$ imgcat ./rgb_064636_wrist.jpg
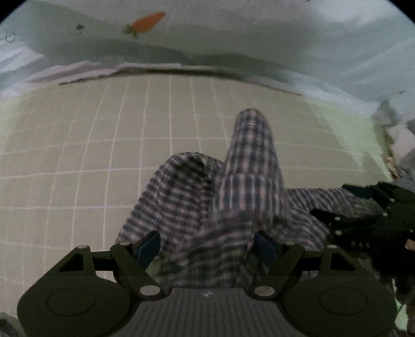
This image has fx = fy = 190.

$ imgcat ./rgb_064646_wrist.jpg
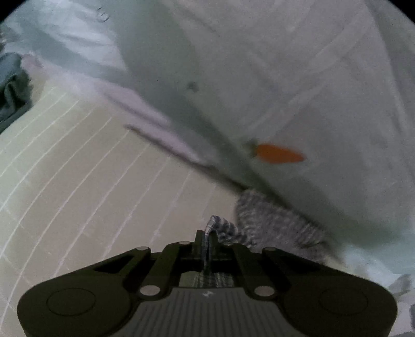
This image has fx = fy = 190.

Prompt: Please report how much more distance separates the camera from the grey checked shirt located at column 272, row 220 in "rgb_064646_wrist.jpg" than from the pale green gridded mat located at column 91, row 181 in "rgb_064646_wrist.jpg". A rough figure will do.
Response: The depth gap between the pale green gridded mat located at column 91, row 181 in "rgb_064646_wrist.jpg" and the farther grey checked shirt located at column 272, row 220 in "rgb_064646_wrist.jpg" is 63 millimeters.

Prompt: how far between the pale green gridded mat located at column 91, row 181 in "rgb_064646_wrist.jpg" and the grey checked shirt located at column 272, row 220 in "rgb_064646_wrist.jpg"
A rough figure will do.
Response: Measured point to point, the pale green gridded mat located at column 91, row 181 in "rgb_064646_wrist.jpg" and the grey checked shirt located at column 272, row 220 in "rgb_064646_wrist.jpg" are 262 millimeters apart.

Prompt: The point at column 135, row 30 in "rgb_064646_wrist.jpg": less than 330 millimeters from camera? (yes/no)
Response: Yes.

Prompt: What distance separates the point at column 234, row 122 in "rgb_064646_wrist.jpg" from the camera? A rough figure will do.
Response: The camera is separated from the point at column 234, row 122 in "rgb_064646_wrist.jpg" by 214 millimeters.

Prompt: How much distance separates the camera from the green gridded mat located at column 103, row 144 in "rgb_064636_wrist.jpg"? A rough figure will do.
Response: The camera's distance to the green gridded mat located at column 103, row 144 in "rgb_064636_wrist.jpg" comes out to 269 millimeters.

